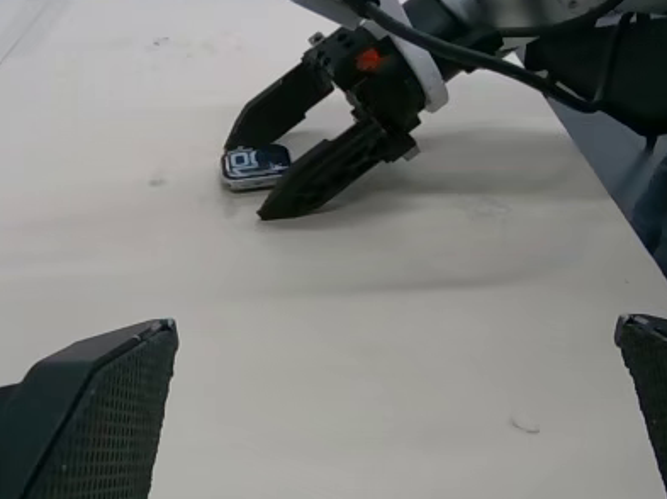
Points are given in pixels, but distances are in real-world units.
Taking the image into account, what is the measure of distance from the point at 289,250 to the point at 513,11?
16.3cm

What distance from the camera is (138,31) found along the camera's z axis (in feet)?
1.929

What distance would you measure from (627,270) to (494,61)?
4.63 inches

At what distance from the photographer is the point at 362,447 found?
23.3 centimetres

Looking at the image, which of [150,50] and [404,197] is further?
[150,50]

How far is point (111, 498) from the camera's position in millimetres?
75

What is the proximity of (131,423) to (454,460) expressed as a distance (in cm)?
16.6

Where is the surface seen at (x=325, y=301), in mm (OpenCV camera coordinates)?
(-4, 23, 296)

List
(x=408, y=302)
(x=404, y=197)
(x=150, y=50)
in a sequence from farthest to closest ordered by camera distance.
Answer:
(x=150, y=50), (x=404, y=197), (x=408, y=302)

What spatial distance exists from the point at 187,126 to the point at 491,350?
0.263 m

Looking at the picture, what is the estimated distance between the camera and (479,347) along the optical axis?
0.270 m

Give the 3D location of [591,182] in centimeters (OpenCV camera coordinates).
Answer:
(14.2, -3.7, 36.5)

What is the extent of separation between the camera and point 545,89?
1.177ft

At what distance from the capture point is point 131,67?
523 millimetres

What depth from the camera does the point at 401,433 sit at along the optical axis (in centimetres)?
23.7

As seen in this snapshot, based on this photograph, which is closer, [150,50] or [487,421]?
[487,421]

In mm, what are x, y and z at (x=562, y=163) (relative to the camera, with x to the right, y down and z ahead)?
(131, -49, 382)

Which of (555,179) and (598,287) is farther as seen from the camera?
(555,179)

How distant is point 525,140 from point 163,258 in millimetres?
226

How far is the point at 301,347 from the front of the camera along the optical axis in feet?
0.899

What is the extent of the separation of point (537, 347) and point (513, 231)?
0.263ft

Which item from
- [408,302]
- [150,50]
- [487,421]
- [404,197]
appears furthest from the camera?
[150,50]

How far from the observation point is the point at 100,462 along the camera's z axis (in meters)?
0.073
